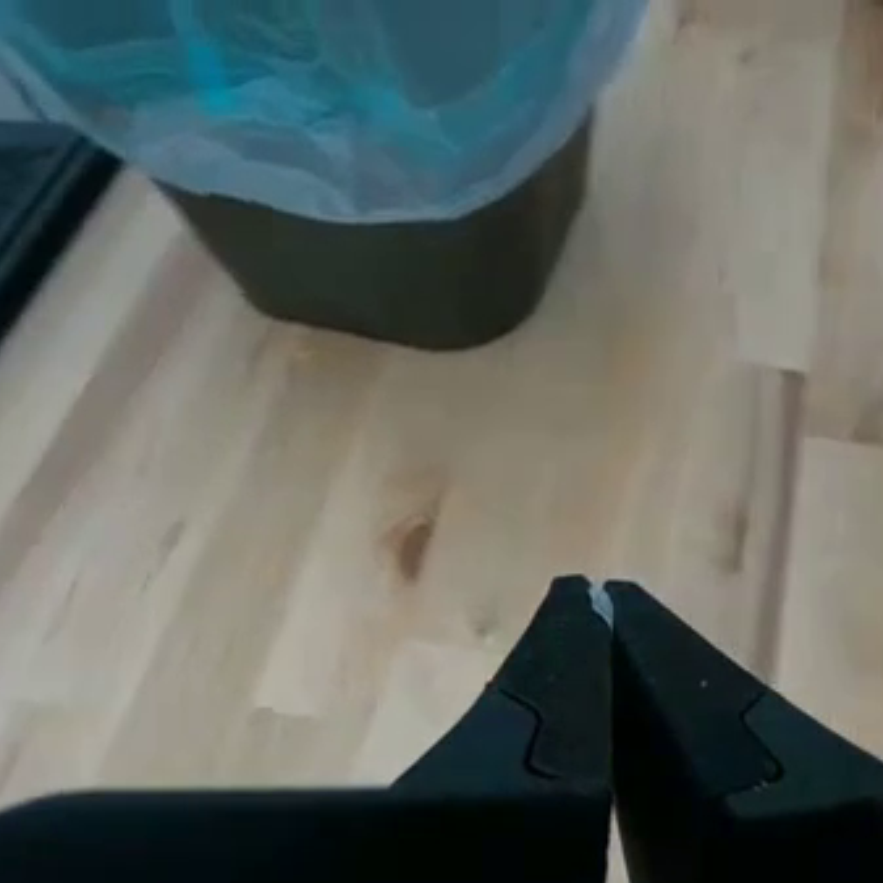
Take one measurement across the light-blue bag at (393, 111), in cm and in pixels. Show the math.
Real size: about 17.1 cm
Edges: (43, 111), (588, 111)
Size in pixels = 588 - 43 = 545 px
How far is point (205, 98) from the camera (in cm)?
25.2
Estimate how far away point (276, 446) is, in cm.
35.4
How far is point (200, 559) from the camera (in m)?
0.329
